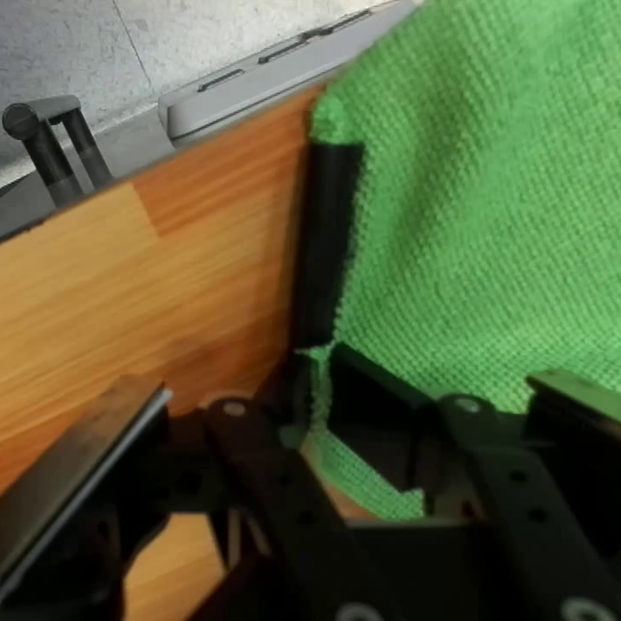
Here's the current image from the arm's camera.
true width of the black tape strip = 0.5 inches
max dimension of the black tape strip = 2.0 inches
the cloth camera range = 6.1 inches
